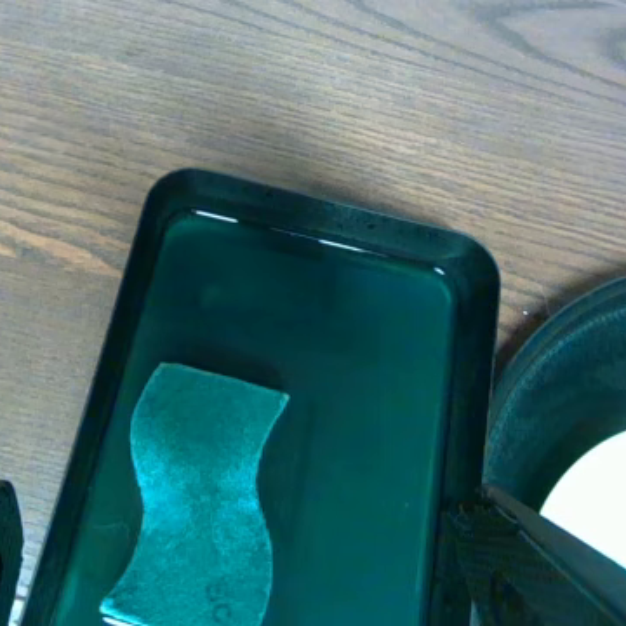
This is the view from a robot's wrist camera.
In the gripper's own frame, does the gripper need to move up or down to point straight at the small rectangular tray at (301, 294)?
down
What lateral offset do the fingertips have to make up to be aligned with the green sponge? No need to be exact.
left: 20 millimetres
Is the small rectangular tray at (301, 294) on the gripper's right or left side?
right
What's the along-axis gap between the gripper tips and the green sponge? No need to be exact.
100 millimetres
